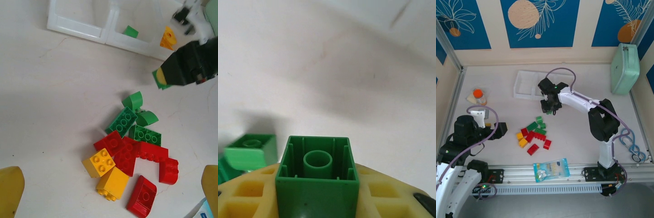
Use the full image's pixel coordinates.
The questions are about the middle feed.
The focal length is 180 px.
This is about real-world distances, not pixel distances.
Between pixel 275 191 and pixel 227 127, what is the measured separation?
119mm

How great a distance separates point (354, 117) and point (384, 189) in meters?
0.082

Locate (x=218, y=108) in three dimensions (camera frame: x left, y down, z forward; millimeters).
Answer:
(100, -1, 156)

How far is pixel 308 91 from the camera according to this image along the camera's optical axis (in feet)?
0.489

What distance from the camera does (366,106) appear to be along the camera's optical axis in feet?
0.490

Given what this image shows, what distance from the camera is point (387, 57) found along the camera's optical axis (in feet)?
0.460

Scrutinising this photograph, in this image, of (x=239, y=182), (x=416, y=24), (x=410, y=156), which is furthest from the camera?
(x=410, y=156)

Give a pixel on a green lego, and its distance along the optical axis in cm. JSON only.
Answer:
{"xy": [317, 156], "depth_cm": 8.9}

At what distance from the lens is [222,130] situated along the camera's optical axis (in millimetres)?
161

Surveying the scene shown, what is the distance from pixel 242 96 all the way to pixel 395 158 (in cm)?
14.4

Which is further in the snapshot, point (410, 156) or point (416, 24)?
point (410, 156)

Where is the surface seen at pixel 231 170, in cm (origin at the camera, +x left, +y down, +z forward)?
(8.4, 5.4, 15.0)

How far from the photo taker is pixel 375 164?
16.0cm

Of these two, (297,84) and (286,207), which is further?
(297,84)

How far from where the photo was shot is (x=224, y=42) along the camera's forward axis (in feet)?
0.470

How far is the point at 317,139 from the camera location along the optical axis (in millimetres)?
96

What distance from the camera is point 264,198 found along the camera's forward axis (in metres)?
0.059

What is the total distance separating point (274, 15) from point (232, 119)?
0.319 ft
